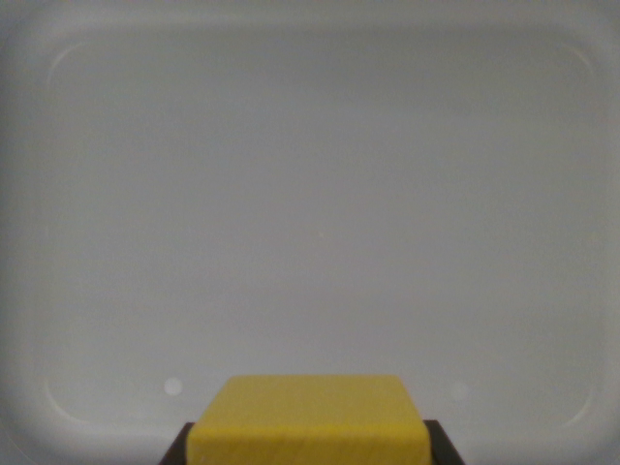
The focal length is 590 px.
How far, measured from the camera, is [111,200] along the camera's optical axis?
0.52 metres

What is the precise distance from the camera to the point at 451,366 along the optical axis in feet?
1.67

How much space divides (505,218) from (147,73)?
0.33 meters

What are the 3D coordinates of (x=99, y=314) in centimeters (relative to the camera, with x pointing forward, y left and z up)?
(52.0, 18.7, -6.6)

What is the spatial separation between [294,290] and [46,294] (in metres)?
0.22

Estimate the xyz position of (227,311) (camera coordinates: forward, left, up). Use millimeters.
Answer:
(516, 76, -63)

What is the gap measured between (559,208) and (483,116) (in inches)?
3.98

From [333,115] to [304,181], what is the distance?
0.06m

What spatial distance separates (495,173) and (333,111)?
0.15 meters

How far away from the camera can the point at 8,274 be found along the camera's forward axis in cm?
51.7

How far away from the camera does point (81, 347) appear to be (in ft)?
1.70

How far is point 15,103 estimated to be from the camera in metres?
0.52

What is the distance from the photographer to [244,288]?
0.52m

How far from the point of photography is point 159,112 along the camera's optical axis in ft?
1.71

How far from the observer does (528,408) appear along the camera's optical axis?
504 millimetres

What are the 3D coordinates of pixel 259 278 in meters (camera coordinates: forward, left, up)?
(0.516, 0.048, -0.035)

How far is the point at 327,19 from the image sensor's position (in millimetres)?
510

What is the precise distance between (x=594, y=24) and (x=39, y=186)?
0.49 m
